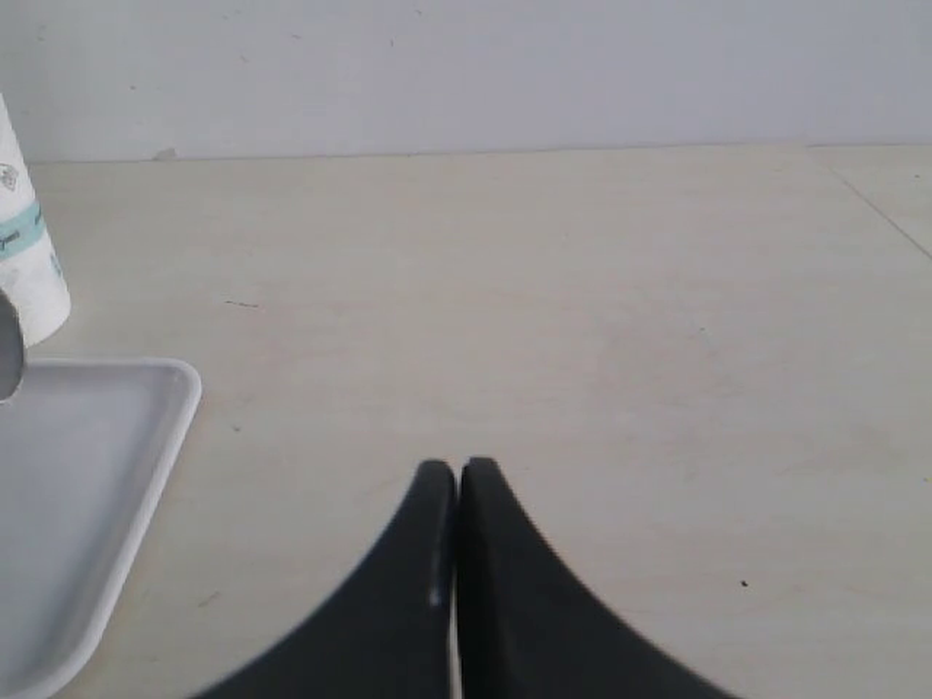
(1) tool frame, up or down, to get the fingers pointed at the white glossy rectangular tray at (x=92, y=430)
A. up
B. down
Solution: B. down
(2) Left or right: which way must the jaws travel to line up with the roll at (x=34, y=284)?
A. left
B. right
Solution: A. left
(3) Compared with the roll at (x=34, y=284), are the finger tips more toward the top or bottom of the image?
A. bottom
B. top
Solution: A. bottom
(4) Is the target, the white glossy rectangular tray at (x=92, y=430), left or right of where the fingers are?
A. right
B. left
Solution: B. left
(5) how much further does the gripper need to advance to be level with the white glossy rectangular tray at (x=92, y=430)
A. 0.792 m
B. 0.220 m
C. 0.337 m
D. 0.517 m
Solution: B. 0.220 m
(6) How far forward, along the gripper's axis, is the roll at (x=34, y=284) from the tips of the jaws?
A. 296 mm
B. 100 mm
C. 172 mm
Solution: A. 296 mm
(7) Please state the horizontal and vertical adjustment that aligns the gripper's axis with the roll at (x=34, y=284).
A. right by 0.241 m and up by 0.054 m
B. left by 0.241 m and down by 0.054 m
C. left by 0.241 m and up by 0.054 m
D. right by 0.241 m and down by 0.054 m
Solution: B. left by 0.241 m and down by 0.054 m
